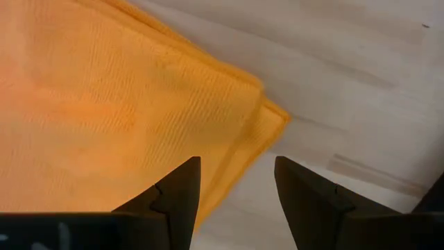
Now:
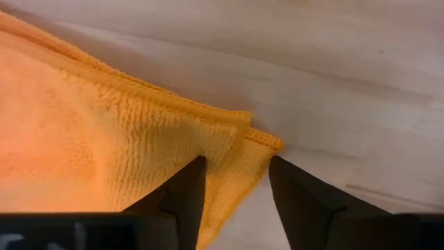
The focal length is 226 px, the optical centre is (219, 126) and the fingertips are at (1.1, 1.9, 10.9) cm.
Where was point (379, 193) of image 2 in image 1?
[362, 165]
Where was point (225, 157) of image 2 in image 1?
[245, 123]
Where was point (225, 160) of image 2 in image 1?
[244, 126]
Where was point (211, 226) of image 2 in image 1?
[221, 185]
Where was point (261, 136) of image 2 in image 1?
[274, 107]
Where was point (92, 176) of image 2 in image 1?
[136, 132]
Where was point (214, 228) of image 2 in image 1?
[223, 188]
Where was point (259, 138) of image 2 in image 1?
[273, 108]
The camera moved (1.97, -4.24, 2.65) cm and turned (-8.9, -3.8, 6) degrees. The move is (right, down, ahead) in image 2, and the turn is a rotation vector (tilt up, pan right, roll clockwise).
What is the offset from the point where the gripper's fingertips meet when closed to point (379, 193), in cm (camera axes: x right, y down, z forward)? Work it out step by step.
Match in image 1: (362, 165)
Lens distortion: small
Without the rotation = (362, 165) rotated by (8.9, 3.8, -6) degrees = (384, 114)
Disparity in y = 114 - 193 = -79 px
Pixels from centre = 114 - 126 = -12 px
Depth = (focal length * move down - pixels from centre * move ahead) / disparity = (226 * (-4.24) - (-12) * 2.65) / (-79) = (-958.24 - (-31.8)) / (-79) = -926.44 / (-79) = 11.7 cm
Right of the camera = (x - centre x) * depth / focal length = (379 - 219) * 11.7 / 226 = 8.3 cm
Down from the camera = (y - centre y) * depth / focal length = (193 - 126) * 11.7 / 226 = 3.5 cm
From the fingertips = (right, down, depth) - fingertips = (8.3, 3.5, 11.7) - (1.1, 1.9, 10.9) = (7.2, 1.6, 0.8) cm
Between the fingers? no
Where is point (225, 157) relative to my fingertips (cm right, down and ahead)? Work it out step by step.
Match in image 1: (245, 123)
Lens distortion: small
Without the rotation = (245, 123) rotated by (8.9, 3.8, -6) degrees = (259, 84)
Disparity in y = 84 - 157 = -73 px
Pixels from centre = 84 - 126 = -42 px
Depth = (focal length * move down - pixels from centre * move ahead) / disparity = (226 * (-4.24) - (-42) * 2.65) / (-73) = (-958.24 - (-111.3)) / (-73) = -846.94 / (-73) = 11.6 cm
Right of the camera = (x - centre x) * depth / focal length = (225 - 219) * 11.6 / 226 = 0.3 cm
Down from the camera = (y - centre y) * depth / focal length = (157 - 126) * 11.6 / 226 = 1.6 cm
From the fingertips = (right, down, depth) - fingertips = (0.3, 1.6, 11.6) - (1.1, 1.9, 10.9) = (-0.8, -0.3, 0.7) cm
Between the fingers? maybe
